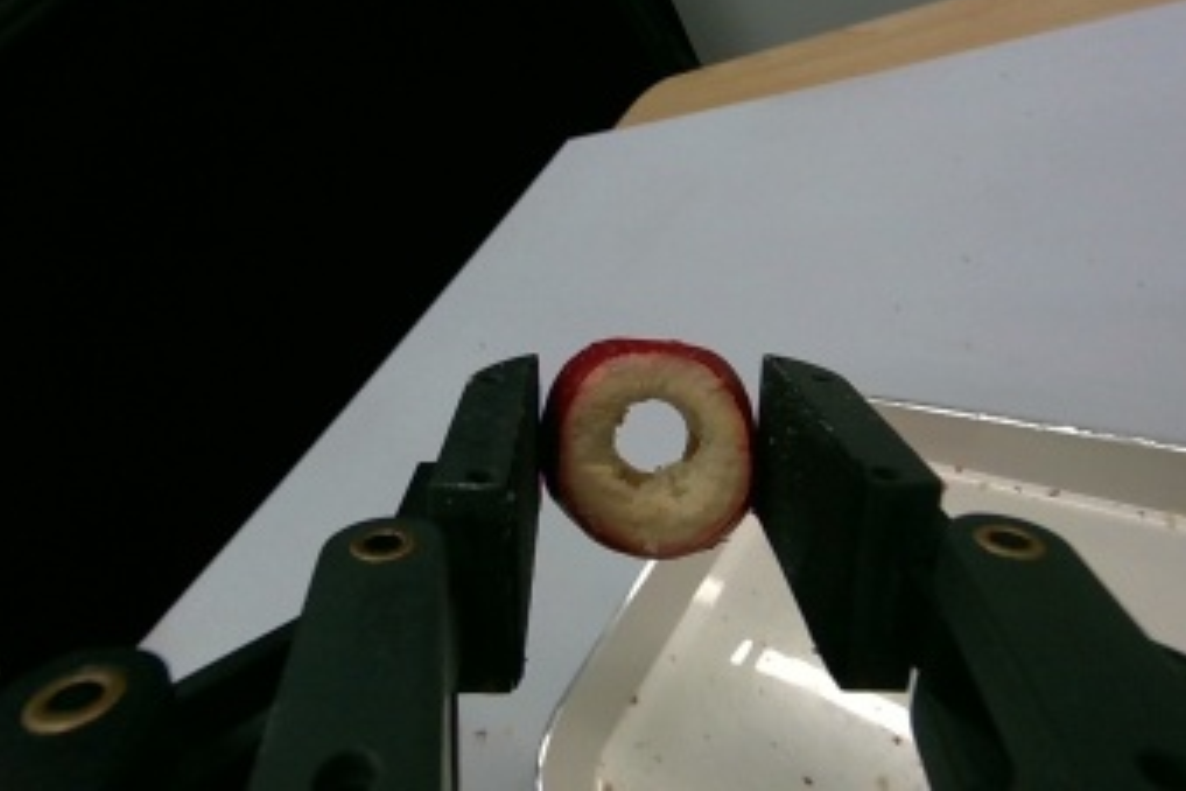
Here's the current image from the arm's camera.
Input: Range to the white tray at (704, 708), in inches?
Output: Close to 8.3 inches.
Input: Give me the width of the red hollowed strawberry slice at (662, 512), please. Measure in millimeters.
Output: Close to 23 millimeters.
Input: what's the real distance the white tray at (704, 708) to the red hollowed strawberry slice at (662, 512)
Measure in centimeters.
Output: Somewhere around 15.0 centimeters.
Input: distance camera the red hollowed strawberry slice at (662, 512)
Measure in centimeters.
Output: Depth: 8.4 centimeters.
